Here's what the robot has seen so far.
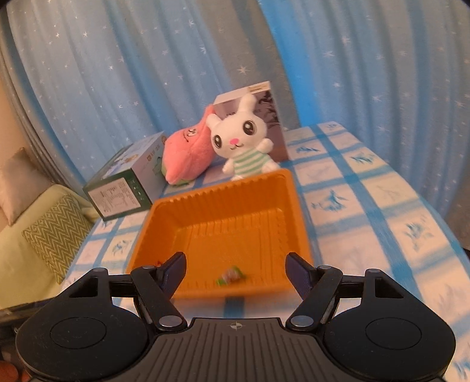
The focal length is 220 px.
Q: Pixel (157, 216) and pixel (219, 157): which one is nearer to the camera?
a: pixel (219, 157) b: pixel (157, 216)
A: b
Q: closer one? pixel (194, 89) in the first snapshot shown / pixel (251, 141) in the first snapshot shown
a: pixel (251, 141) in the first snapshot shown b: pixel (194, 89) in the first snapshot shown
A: a
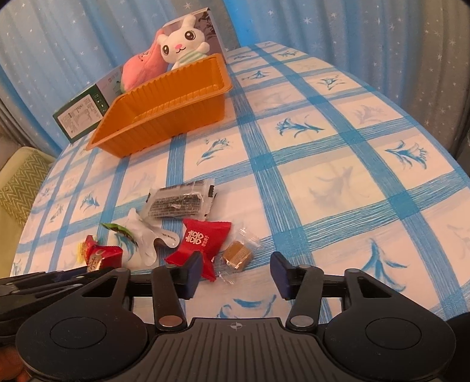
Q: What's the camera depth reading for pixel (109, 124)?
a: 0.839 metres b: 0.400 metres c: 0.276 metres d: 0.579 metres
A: b
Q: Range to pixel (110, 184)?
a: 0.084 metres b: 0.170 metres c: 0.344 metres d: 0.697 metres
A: c
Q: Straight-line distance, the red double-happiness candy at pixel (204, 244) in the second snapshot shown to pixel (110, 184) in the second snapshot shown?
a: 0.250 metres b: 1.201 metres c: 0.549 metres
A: a
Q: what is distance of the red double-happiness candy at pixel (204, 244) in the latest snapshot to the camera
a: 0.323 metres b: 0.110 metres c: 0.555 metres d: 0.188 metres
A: d
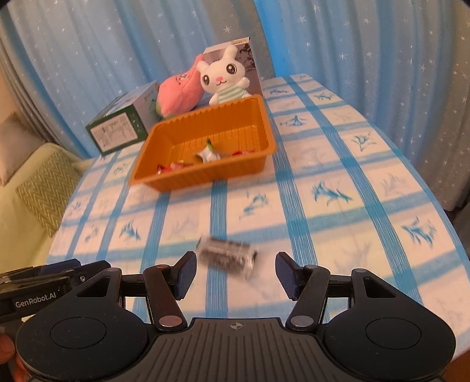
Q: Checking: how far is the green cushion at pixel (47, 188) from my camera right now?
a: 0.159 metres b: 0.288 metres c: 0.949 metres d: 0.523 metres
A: c
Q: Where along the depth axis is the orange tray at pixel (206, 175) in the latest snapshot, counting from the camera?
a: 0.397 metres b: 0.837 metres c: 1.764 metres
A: a
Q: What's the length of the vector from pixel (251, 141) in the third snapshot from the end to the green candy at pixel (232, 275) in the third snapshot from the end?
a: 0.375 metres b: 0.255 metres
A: b
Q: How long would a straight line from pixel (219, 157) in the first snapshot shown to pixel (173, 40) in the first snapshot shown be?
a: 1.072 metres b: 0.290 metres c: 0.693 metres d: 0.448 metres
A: d
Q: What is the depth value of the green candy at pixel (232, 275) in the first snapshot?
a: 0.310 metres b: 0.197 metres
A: a
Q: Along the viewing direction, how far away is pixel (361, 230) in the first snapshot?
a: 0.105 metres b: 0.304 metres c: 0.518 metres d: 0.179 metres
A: b
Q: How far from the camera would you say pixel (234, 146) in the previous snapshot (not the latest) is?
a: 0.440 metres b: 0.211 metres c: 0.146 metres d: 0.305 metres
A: d
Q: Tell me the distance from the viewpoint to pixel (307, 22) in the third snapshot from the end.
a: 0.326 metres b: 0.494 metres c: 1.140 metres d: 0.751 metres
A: b
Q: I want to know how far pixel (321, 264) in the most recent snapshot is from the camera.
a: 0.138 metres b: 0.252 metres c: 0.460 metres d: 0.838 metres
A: b
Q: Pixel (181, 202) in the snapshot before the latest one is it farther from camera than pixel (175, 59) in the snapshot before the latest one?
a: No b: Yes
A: a
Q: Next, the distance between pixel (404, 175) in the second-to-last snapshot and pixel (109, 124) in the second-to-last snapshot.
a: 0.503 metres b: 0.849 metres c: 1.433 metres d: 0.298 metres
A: a
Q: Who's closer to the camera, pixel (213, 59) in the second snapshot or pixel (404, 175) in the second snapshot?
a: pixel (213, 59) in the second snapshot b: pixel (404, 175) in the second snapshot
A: b
